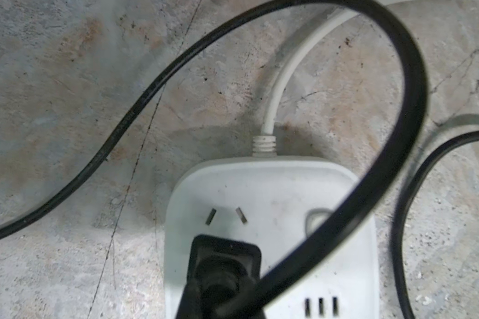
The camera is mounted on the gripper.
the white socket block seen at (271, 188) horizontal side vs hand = right
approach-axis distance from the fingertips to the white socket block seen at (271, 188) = 0.048 m
